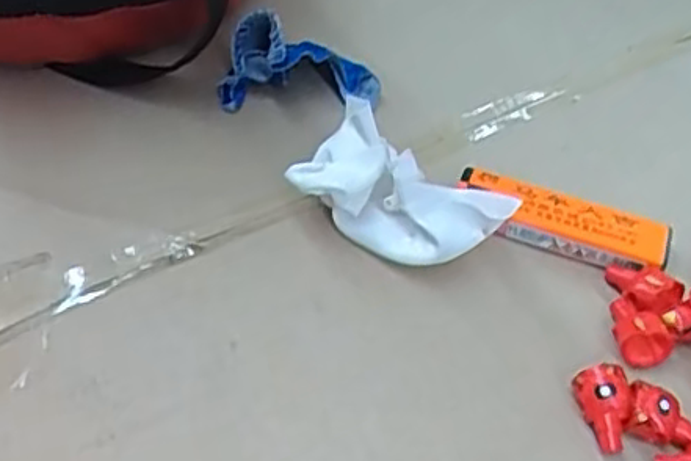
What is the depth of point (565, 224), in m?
0.326
